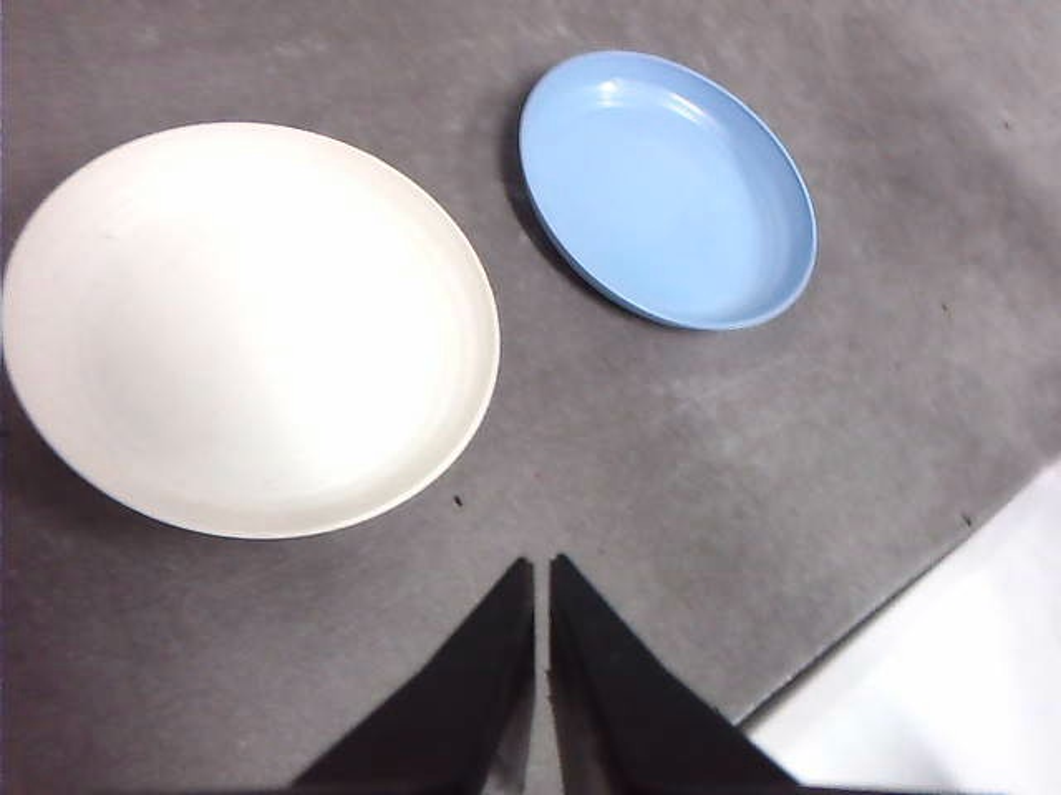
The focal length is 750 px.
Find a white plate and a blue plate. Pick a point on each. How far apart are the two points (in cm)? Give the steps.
White plate: pixel (251, 328), depth ≈ 34.2 cm
Blue plate: pixel (667, 186), depth ≈ 48.3 cm
Difference across the image ≈ 23.6 cm
Depth difference = 48.3 - 34.2 = 14.1 cm
Distance = sqrt(difference across the image^2 + depth difference^2) = sqrt(23.6^2 + 14.1^2) = 27.5 cm
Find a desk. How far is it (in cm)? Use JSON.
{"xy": [663, 481], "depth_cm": 39.9}
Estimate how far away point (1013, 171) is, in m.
0.65
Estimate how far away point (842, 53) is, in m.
0.63
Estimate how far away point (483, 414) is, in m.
0.35
